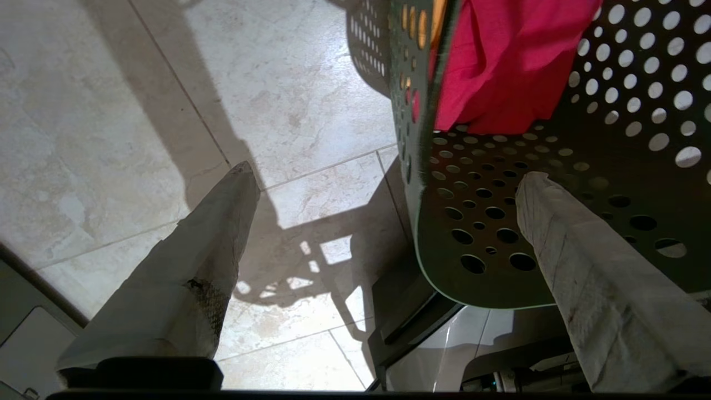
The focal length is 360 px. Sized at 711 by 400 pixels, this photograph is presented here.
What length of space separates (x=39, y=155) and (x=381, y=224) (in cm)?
50.1

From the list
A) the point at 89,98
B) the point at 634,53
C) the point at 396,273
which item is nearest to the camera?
the point at 634,53

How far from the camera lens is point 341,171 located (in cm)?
55.6

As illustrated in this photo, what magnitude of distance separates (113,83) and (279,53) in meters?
0.21

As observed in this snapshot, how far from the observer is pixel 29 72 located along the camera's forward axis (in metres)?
0.43

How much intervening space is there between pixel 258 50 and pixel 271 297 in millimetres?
430

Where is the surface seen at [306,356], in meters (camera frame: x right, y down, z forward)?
(-0.107, 0.326, 0.769)

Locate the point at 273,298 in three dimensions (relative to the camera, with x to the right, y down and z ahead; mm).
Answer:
(-156, 175, 674)

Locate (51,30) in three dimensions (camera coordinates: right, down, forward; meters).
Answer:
(-0.354, -0.203, 0.412)

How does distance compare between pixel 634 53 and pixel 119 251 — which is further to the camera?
pixel 119 251

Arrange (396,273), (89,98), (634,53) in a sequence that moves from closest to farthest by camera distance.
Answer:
(634,53) → (89,98) → (396,273)

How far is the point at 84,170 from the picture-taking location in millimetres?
503

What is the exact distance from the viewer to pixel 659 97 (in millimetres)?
306

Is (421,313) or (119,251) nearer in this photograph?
(421,313)

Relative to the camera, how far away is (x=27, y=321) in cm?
57.3

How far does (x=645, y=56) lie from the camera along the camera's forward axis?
318mm

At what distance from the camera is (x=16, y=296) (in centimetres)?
57.1

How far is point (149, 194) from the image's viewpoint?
535 millimetres

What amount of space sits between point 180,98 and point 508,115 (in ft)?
1.35

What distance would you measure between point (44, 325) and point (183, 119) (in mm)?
443

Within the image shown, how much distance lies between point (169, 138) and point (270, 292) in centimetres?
32.1

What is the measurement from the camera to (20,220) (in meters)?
0.53
